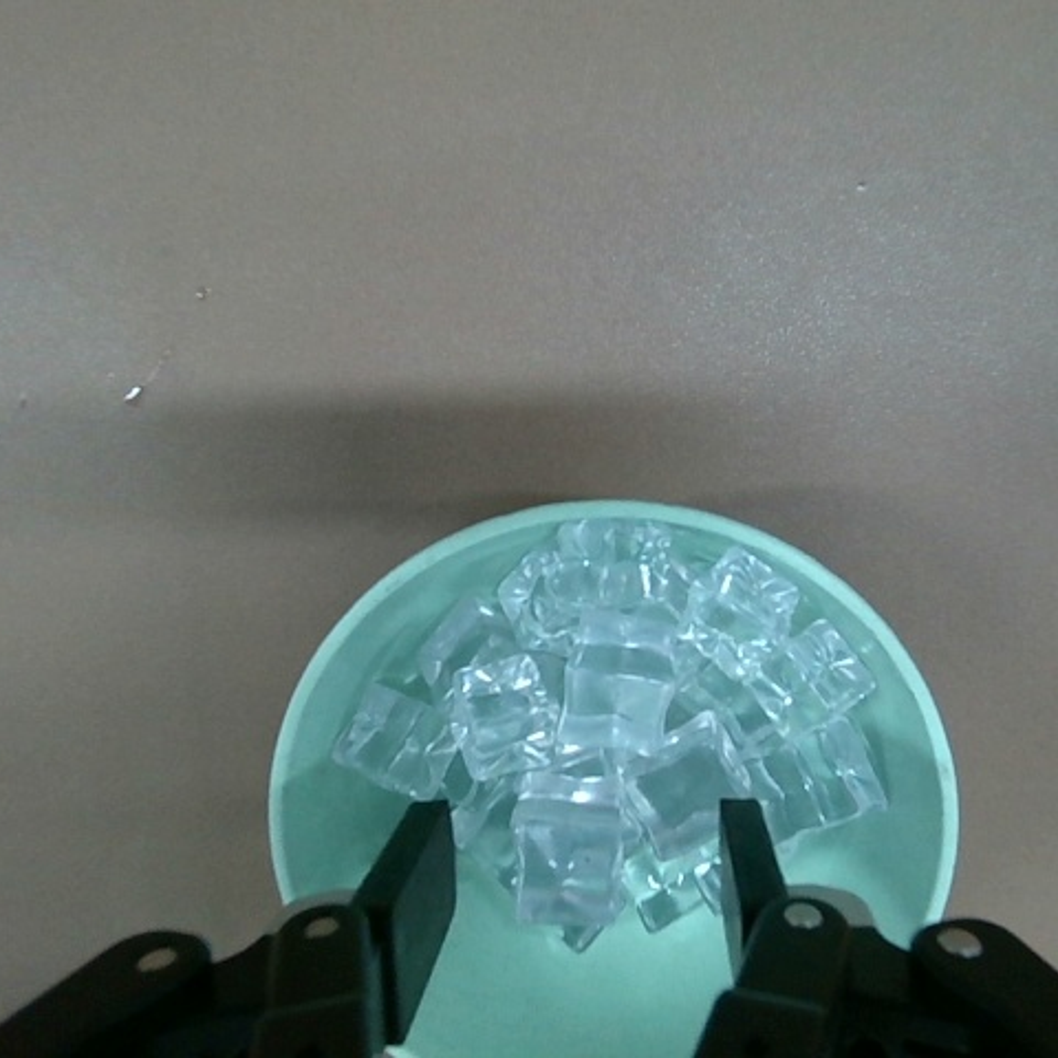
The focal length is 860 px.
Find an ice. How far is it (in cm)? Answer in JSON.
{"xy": [739, 600], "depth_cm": 17.2}
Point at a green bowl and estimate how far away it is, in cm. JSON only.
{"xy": [510, 992], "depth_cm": 19.3}
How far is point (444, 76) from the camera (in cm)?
18.8
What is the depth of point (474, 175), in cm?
19.2
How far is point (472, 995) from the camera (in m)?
0.190
